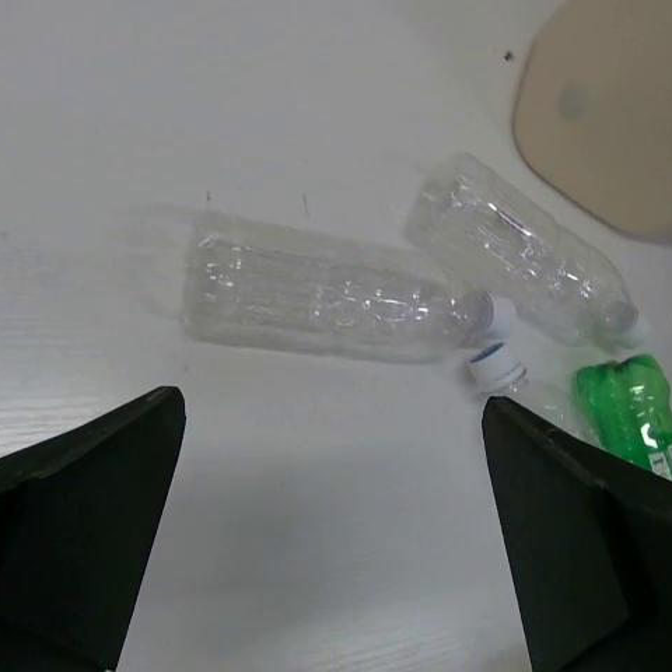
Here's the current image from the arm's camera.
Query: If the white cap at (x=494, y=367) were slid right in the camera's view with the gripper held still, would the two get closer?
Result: no
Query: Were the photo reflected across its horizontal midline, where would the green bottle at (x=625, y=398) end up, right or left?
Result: right
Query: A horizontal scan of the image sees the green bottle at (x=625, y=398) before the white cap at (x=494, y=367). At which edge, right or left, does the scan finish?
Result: left
